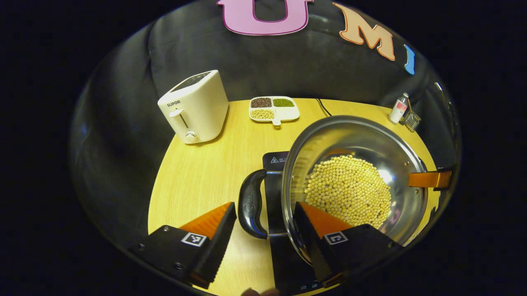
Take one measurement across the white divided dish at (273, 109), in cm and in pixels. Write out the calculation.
Physical size ≈ 16.2 cm
Edge pixels: (248, 111), (299, 111)
Apparent size = 299 - 248 = 51 px
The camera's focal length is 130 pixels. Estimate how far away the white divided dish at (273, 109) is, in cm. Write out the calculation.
Distance from the camera = focal length * physical size / apparent size = 130 * 16.2 / 51 = 41.3 cm
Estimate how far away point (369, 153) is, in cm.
20.4
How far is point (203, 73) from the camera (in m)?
0.310
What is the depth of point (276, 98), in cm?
45.3
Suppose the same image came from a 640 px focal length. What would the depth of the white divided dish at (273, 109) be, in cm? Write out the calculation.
Distance from the camera = focal length * physical size / apparent size = 640 * 16.2 / 51 = 203.3 cm
